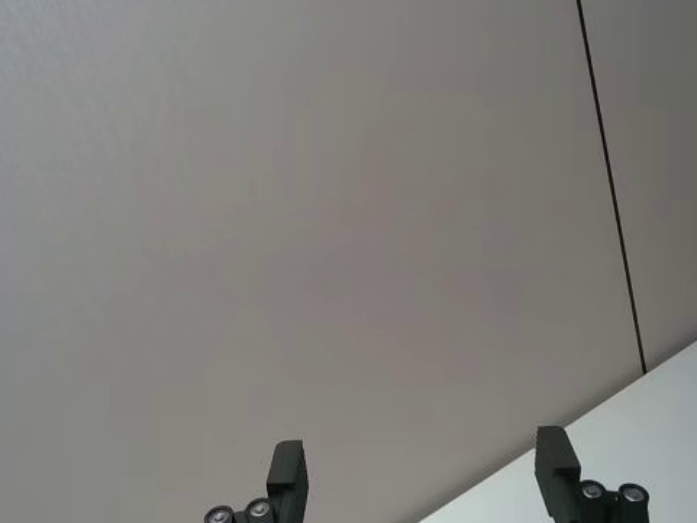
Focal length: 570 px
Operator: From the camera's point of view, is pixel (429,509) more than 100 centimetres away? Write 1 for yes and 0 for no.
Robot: 0
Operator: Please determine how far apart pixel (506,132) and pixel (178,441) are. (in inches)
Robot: About 12.6 inches apart.
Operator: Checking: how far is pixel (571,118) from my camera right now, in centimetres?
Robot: Close to 45.8 centimetres.
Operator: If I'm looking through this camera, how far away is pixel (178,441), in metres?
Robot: The camera is 0.363 metres from pixel (178,441).
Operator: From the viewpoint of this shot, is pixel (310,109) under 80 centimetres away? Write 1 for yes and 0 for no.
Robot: 1
